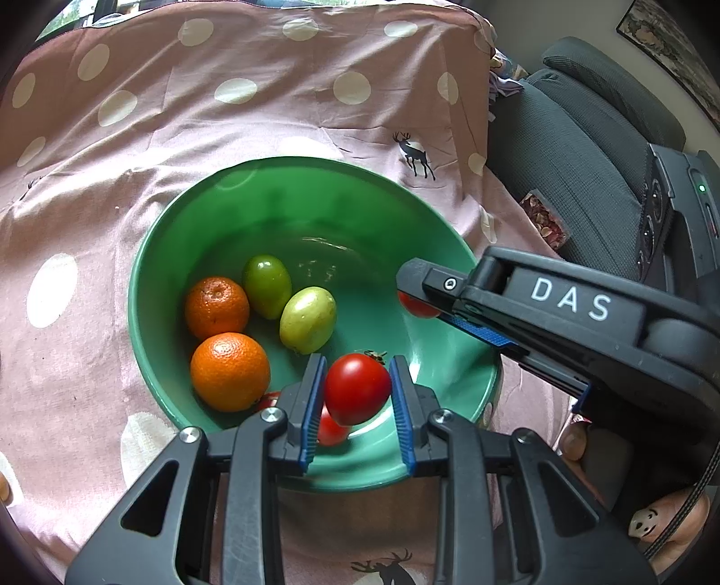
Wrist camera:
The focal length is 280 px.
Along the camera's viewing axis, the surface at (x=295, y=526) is 11 centimeters out.
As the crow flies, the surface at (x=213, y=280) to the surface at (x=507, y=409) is 28 centimeters.
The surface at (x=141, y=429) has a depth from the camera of 10 centimeters.
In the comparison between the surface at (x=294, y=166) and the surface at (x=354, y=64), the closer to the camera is the surface at (x=294, y=166).
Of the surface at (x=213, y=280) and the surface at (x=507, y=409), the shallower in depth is the surface at (x=213, y=280).
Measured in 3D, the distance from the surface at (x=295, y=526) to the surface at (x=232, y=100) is 50 centimeters.
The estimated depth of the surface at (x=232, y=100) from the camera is 31 centimeters.
